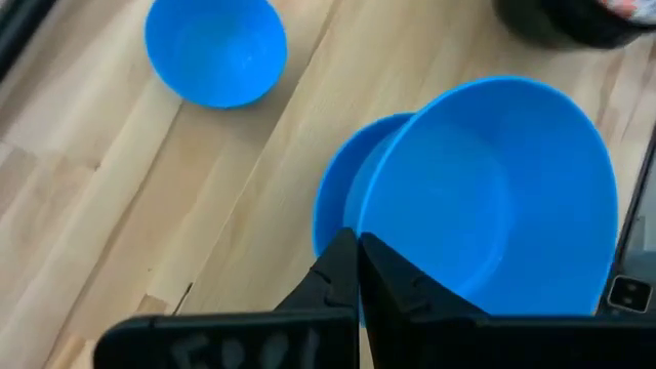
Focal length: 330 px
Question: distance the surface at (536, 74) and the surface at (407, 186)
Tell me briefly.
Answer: roughly 21.3 cm

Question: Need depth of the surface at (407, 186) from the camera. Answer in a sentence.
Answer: It's roughly 14.0 cm from the lens.

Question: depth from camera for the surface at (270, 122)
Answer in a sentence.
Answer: It's roughly 35.7 cm from the lens.

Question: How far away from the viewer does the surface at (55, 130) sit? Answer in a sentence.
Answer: The camera is 30.1 cm from the surface at (55, 130).

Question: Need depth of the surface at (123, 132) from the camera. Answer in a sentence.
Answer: It's 31.6 cm away.

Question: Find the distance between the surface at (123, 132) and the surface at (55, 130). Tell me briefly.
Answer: Roughly 5.5 cm in a straight line.

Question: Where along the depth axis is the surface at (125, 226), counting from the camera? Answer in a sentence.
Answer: The camera is 31.3 cm from the surface at (125, 226).

